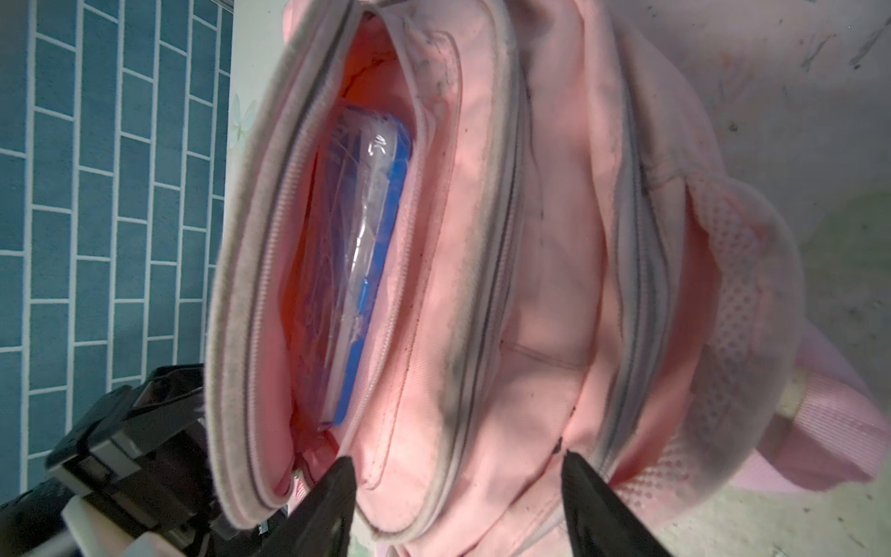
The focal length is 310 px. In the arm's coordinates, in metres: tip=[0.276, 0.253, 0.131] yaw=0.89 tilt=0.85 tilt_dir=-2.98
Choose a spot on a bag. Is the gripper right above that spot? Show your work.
Bag: pixel (589, 312)
Spot straight below the gripper: (483, 450)
Offset right in the image ≈ 0.030 m
Offset up in the image ≈ 0.044 m
Image right, in the arm's axes = (cos(yaw), sin(yaw)) = (cos(0.89), sin(0.89)) = (0.629, 0.777)
Image up, in the arm's axes = (-sin(yaw), cos(yaw)) = (-0.777, 0.629)
Move = offset right × image right + offset up × image up = 0.030 × (0.629, 0.777) + 0.044 × (-0.777, 0.629) = (-0.015, 0.051) m
Target = tip + move = (0.276, 0.253) + (-0.015, 0.051) = (0.261, 0.304) m
Length of the move = √((-0.015)² + 0.051²) = 0.053 m
Lined up (within 0.02 m)? 0.053 ≥ 0.02, so no
